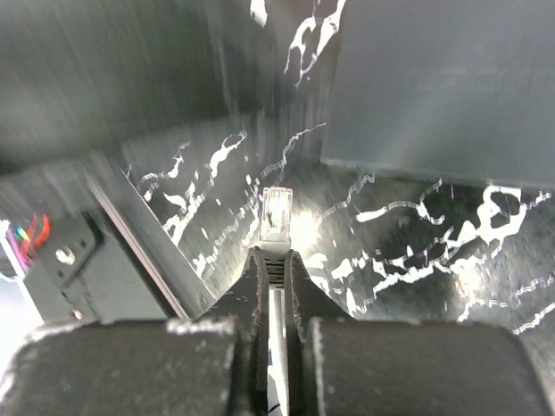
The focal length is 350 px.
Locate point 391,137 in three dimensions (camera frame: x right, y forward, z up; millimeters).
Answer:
(62, 191, 39)

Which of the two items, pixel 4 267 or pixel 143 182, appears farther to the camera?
pixel 4 267

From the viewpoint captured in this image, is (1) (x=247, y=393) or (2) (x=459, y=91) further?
(2) (x=459, y=91)

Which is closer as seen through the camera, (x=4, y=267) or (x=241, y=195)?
(x=241, y=195)

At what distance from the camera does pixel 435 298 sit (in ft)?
0.650

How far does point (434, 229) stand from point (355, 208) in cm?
4.8

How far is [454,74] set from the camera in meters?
0.180

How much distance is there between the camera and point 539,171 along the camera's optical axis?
16.1 centimetres

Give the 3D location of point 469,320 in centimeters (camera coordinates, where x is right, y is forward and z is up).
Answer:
(10.7, 19.0, -6.2)

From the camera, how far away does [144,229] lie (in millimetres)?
295

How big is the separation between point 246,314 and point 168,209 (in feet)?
0.721

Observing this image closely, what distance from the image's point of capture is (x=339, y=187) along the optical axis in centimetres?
22.7

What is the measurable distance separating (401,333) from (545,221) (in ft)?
0.642

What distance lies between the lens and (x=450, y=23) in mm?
183

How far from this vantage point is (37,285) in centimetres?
33.8

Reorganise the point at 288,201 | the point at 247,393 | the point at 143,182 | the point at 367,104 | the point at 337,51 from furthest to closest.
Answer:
1. the point at 143,182
2. the point at 337,51
3. the point at 367,104
4. the point at 288,201
5. the point at 247,393

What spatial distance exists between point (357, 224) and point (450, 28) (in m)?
0.119

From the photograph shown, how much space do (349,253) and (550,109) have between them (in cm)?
12.7

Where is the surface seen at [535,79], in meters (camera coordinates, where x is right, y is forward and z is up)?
(0.124, 0.165, 0.061)

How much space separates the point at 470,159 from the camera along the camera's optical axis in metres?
0.174

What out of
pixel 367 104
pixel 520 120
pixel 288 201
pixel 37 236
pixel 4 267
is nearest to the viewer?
pixel 288 201

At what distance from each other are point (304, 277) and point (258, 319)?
0.085 feet

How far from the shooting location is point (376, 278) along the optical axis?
0.212m
